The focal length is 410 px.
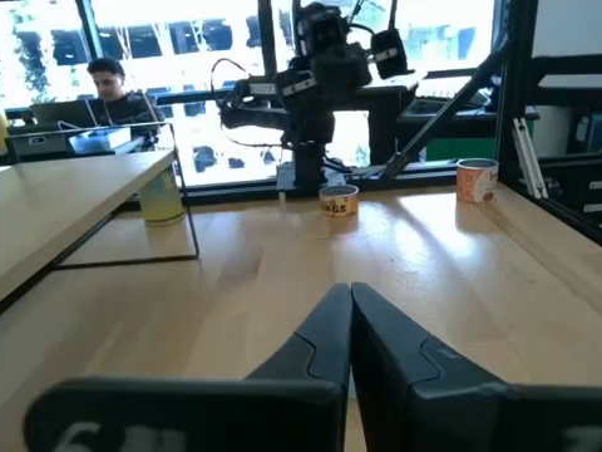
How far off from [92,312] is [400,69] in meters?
0.51

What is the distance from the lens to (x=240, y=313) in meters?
0.43

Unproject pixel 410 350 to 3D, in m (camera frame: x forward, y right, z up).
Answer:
(0.068, 0.019, -0.021)

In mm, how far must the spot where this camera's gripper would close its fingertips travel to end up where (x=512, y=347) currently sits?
298

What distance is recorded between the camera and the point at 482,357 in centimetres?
33.3

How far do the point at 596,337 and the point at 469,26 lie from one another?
3.23m

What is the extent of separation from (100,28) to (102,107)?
1.07 meters

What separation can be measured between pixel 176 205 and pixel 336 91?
33.8 cm

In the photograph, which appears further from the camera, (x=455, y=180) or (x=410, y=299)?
(x=455, y=180)

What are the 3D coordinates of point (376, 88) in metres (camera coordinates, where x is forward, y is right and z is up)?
(1.084, 0.204, 0.367)

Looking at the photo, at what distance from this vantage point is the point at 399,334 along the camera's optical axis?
0.242 feet

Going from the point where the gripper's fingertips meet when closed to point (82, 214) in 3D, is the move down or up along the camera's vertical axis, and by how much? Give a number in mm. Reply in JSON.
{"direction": "up", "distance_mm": 29}

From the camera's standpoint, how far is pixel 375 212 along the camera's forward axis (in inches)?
25.74

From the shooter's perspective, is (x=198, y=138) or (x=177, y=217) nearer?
(x=177, y=217)

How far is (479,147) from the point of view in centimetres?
106.7

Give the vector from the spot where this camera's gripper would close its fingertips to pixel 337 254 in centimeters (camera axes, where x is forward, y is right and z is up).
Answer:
(42.0, 3.6, -1.7)

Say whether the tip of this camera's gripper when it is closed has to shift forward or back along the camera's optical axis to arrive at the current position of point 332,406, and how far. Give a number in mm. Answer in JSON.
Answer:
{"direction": "back", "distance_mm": 74}

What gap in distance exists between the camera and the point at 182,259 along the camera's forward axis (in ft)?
1.84

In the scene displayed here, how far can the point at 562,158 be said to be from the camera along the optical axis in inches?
29.96

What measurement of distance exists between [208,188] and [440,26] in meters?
2.84

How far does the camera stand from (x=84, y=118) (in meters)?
2.15

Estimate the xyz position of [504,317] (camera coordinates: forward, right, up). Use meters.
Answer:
(0.379, 0.194, -0.086)

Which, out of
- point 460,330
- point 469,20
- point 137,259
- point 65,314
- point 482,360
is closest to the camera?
point 482,360

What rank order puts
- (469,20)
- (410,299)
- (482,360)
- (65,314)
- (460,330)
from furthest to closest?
(469,20) → (65,314) → (410,299) → (460,330) → (482,360)

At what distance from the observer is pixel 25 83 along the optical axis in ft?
9.53

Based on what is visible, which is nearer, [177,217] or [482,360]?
[482,360]

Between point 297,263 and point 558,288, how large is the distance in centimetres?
29.2
